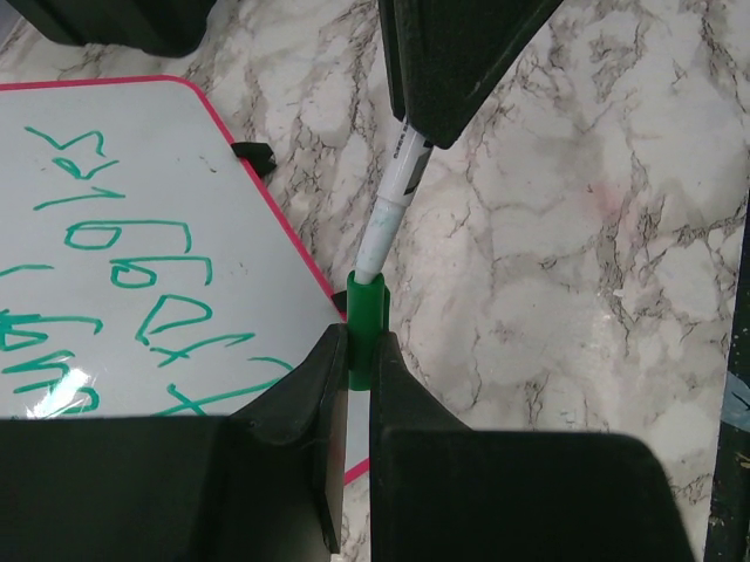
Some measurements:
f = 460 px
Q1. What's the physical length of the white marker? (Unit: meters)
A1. 0.043

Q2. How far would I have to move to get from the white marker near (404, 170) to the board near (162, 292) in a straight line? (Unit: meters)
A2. 0.209

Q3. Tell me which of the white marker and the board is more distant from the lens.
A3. board

